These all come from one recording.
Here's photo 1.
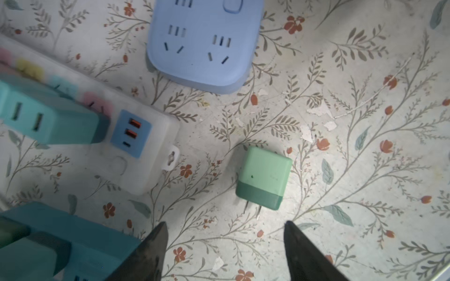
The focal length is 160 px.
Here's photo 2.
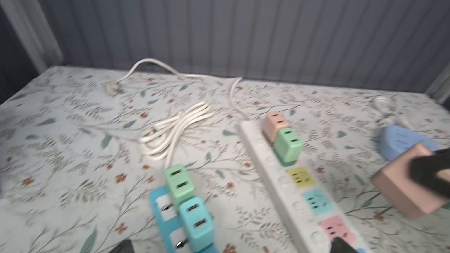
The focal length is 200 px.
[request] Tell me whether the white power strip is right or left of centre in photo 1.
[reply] left
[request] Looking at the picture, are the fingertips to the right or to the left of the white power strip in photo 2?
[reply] left
